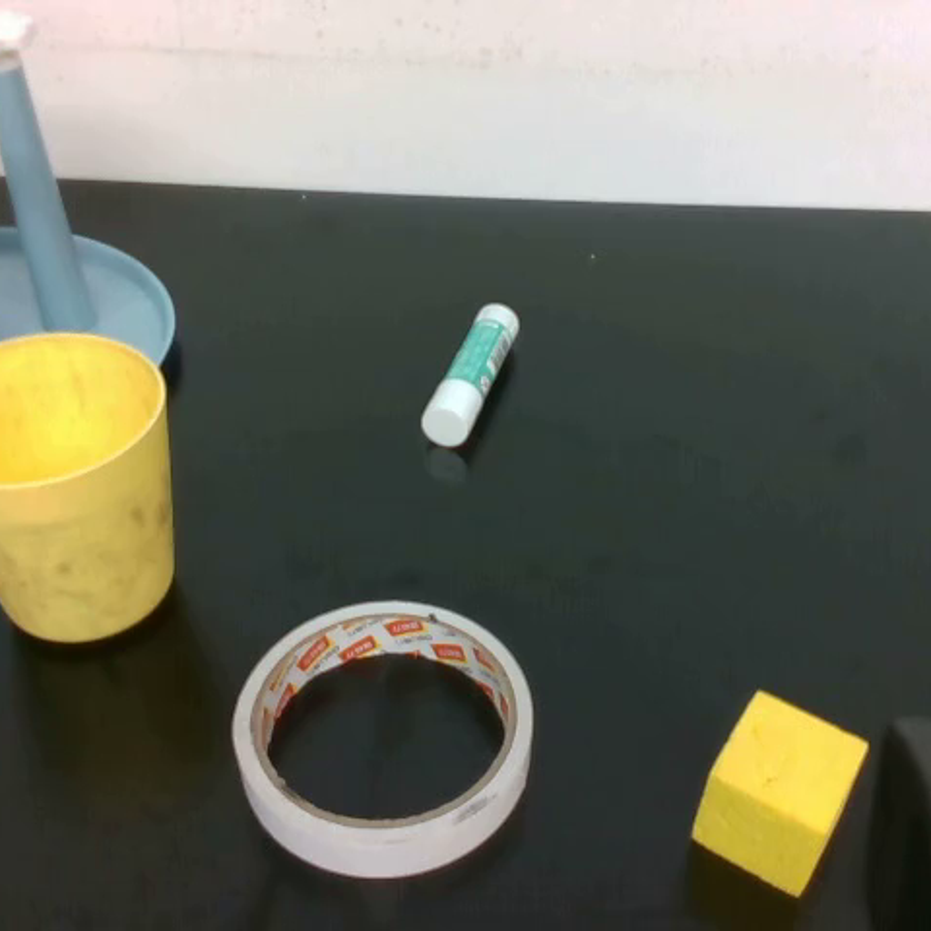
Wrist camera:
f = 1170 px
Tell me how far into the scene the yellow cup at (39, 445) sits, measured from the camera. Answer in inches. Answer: 16.5
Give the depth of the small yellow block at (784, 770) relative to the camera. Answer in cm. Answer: 34.2
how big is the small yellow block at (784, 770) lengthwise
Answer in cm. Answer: 5.0
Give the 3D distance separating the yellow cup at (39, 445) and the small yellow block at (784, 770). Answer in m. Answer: 0.274
